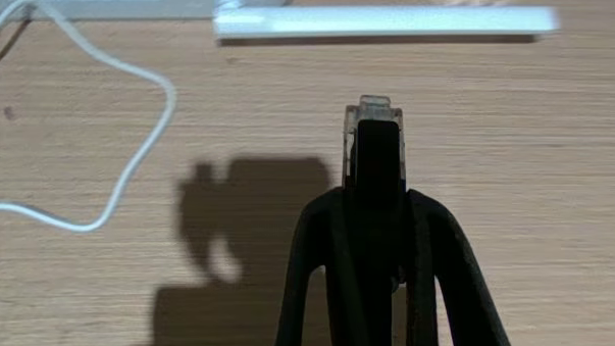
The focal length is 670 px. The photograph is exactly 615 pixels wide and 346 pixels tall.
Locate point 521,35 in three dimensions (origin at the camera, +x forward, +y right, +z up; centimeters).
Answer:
(36.2, 11.6, 7.4)

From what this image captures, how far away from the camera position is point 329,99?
34.0cm

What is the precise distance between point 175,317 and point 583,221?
200 mm

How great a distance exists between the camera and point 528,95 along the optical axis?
1.135 ft

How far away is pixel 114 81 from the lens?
339 millimetres

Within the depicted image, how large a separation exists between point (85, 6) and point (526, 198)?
0.24 meters

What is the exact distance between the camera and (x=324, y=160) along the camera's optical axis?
12.79 inches

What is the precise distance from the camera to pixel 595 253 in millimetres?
310

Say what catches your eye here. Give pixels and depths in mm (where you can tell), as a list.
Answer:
- white antenna [383, 20]: 328 mm
- ethernet cable [374, 134]

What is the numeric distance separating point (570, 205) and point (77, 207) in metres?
0.24

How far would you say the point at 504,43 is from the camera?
35.9 cm

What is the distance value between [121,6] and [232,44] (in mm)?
57

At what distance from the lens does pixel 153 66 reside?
343 millimetres

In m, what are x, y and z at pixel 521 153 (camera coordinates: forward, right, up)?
(0.331, 0.108, 0.009)

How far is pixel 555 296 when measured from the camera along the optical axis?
11.83 inches
